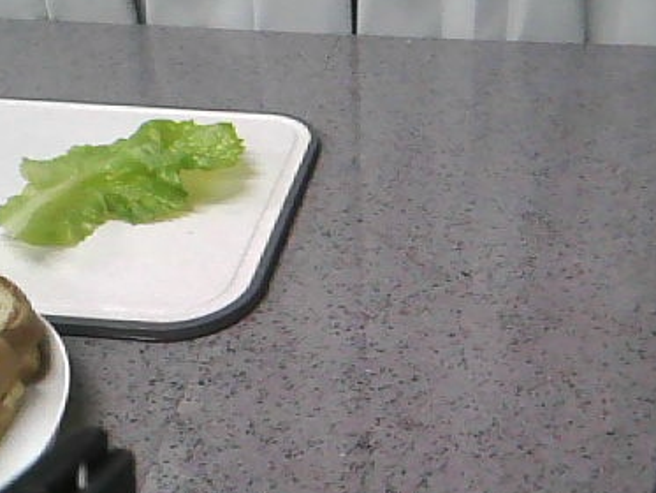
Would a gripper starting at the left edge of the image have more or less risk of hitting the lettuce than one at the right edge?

more

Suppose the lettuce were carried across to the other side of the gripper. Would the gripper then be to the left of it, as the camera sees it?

yes

